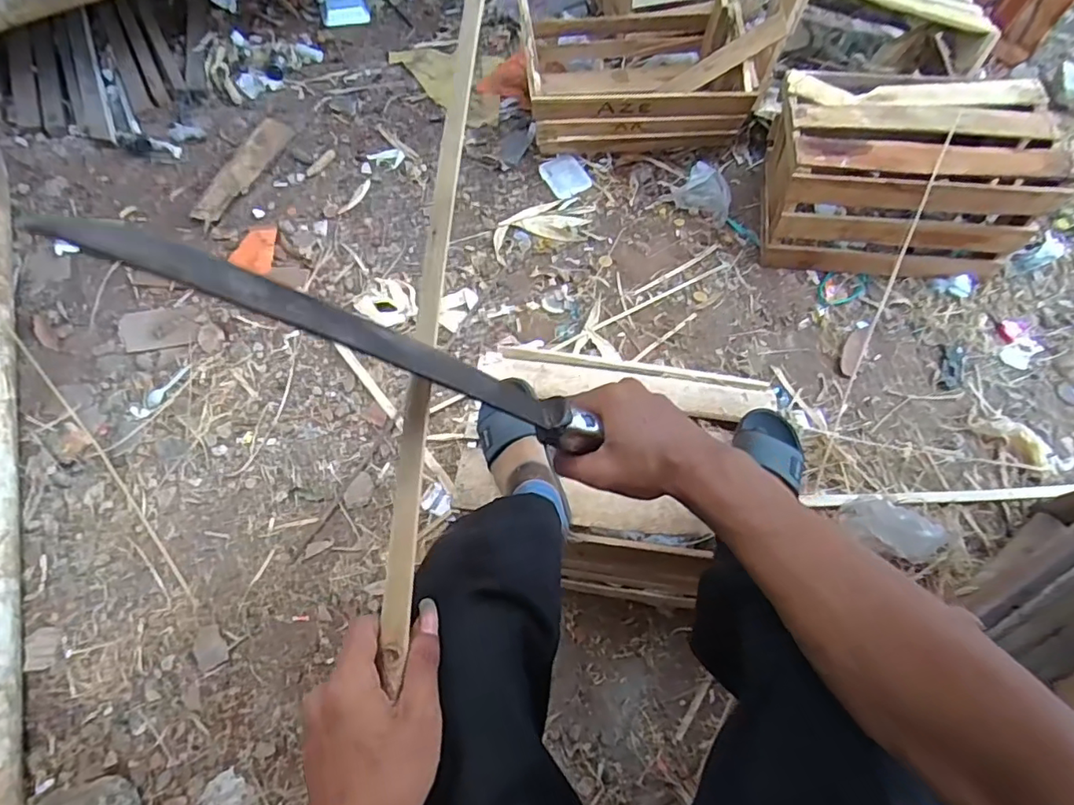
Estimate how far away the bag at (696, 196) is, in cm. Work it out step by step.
Opposite edges: (671, 189), (729, 210)
Actual size ≈ 18.5 cm
Size in pixels = √((729 - 671)² + (210 - 189)²) = 62 px
Focal length ≈ 570 px
Depth = focal length × actual size / size in pixels = 570 × 18.5 / 62 = 170.1 cm
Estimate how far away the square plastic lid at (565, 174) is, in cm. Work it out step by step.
Opposite edges: (551, 158), (577, 196)
Actual size ≈ 14.5 cm
Size in pixels = √((577 - 551)² + (196 - 158)²) = 46 px
Depth = focal length × actual size / size in pixels = 570 × 14.5 / 46 = 179.7 cm
